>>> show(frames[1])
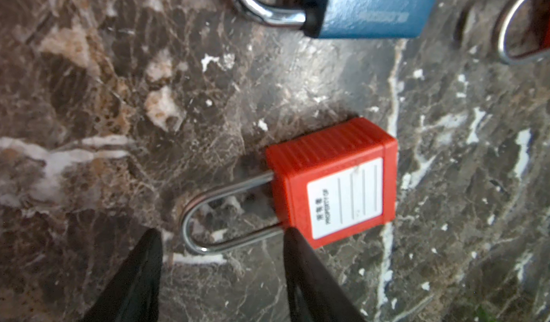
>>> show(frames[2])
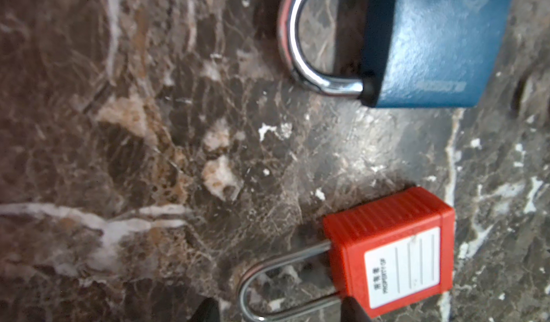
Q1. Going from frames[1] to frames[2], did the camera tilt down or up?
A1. up

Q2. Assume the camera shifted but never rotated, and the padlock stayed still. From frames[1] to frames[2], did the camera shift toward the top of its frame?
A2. yes

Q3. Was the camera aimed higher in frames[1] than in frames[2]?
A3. no

